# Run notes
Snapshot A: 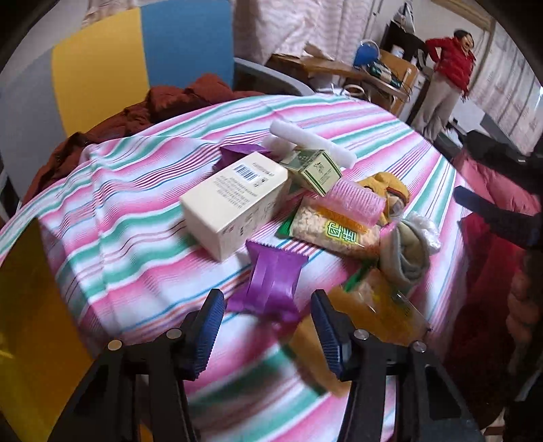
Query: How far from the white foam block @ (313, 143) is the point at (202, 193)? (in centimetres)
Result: I get 12.0 centimeters.
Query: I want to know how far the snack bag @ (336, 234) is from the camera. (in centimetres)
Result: I'd say 19.7 centimeters.
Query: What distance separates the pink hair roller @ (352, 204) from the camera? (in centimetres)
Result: Roughly 18.4 centimeters.
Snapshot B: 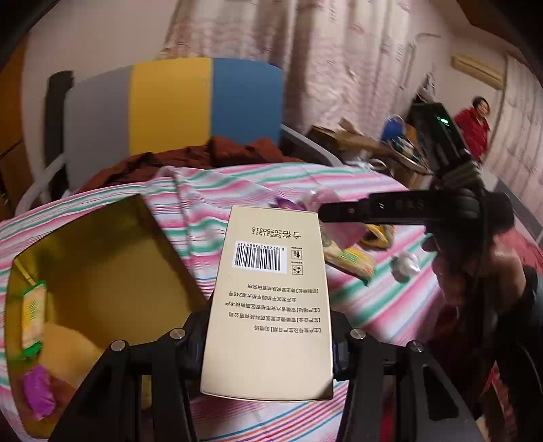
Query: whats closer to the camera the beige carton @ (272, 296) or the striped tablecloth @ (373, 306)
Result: It's the beige carton.
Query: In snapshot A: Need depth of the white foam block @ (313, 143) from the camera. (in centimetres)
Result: Its depth is about 19.4 centimeters.
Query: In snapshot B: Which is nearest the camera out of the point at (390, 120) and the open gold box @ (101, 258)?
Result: The open gold box @ (101, 258) is closer to the camera.
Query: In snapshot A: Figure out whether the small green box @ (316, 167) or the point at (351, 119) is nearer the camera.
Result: The nearer one is the small green box @ (316, 167).
